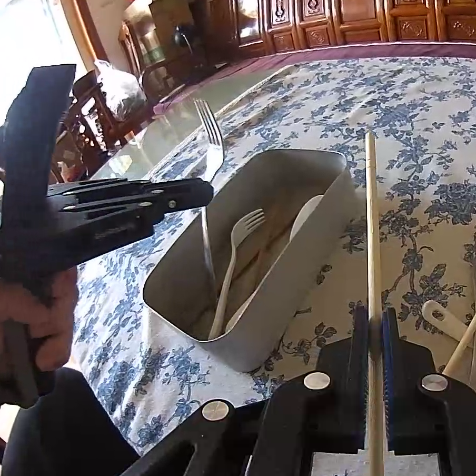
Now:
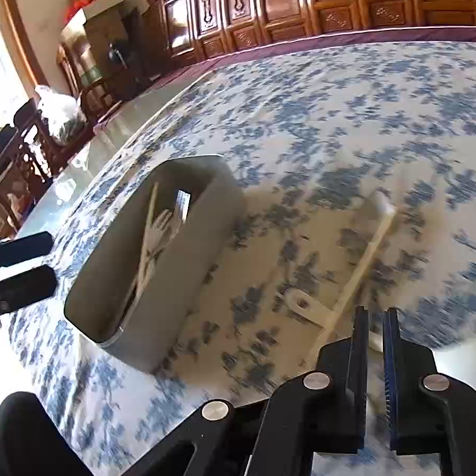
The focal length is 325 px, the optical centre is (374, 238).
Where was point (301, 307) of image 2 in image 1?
[436, 318]
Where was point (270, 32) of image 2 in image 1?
[343, 33]
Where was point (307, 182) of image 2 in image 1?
[423, 193]
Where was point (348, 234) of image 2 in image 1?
[473, 249]
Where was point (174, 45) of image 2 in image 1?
[242, 35]
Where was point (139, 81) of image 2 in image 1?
[203, 68]
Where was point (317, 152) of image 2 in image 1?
[429, 163]
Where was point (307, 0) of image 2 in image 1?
[383, 5]
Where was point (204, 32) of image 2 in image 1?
[275, 26]
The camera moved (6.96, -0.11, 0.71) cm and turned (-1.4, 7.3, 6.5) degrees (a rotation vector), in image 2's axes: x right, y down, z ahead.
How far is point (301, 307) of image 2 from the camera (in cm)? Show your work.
Match in image 1: (436, 318)
Lens distortion: small
Without the rotation = (436, 318) rotated by (1.4, -7.3, -6.5) degrees = (402, 303)
Disparity in x = 402 - 301 = 101 px
Pixels from centre = 402 - 374 = 28 px
Depth = (focal length * move right - pixels from centre * move ahead) / disparity = (325 * 6.96 - 28 * 0.71) / 101 = (2262 - 19.88) / 101 = 2242.12 / 101 = 22.2 cm
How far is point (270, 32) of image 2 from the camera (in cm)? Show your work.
Match in image 1: (343, 33)
Lens distortion: too large to triangulate
Depth by eye ~ 121.8 cm
